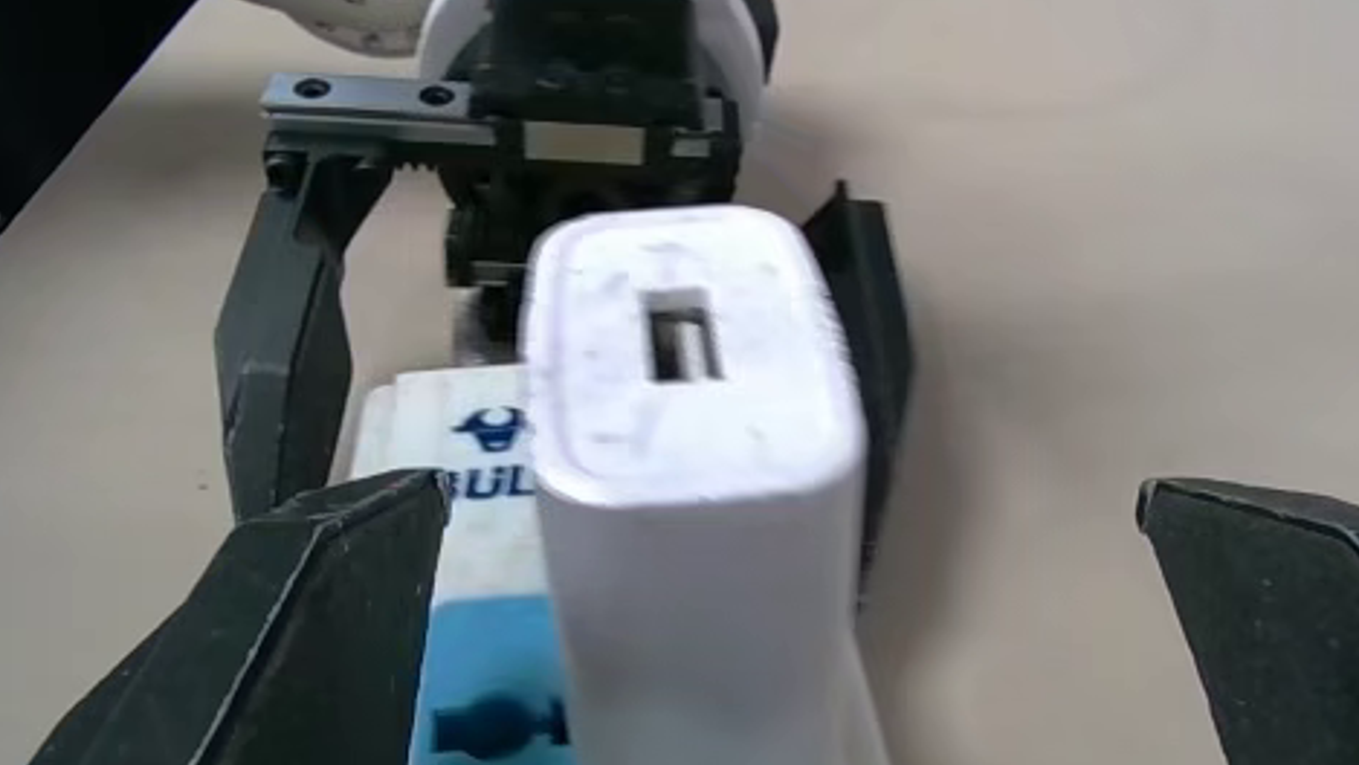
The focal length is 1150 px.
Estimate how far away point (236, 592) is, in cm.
7.1
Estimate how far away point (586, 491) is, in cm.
8.3
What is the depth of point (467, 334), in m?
0.23
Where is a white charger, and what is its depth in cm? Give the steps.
Location: (693, 383)
Edges: (547, 562), (859, 534)
Size in pixels = √((859 - 547)² + (562 - 534)²) = 313 px
Physical size ≈ 2.5 cm
Depth = focal length × physical size / size in pixels = 1150 × 2.5 / 313 = 9.2 cm
